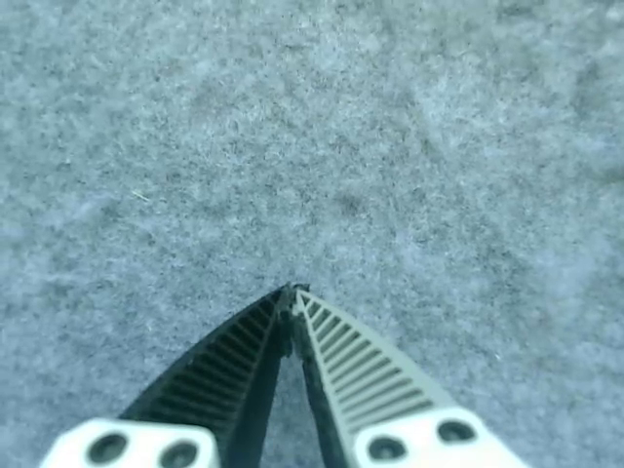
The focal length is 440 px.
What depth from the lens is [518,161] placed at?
13.8 centimetres

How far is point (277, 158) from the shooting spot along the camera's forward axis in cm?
14.1

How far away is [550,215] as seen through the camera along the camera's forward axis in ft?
0.447

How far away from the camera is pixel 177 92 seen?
144mm

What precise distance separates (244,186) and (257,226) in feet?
0.045

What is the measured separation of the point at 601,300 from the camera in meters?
0.133

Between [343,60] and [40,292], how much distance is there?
121mm

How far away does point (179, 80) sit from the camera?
0.474 feet

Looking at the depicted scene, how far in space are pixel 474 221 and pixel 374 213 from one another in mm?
31

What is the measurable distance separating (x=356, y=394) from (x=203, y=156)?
8.9 cm

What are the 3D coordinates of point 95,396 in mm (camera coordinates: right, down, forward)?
(-66, 50, 134)

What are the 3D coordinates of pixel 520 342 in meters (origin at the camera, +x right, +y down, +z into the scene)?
(0.063, 0.033, 0.133)

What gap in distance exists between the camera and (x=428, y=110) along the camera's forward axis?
141 mm

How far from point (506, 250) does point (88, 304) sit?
0.429 ft

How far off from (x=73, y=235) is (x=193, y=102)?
0.187 ft

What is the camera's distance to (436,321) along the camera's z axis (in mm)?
134

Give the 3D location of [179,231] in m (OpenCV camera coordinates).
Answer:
(-0.042, 0.000, 0.139)

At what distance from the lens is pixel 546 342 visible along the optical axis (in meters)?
0.132
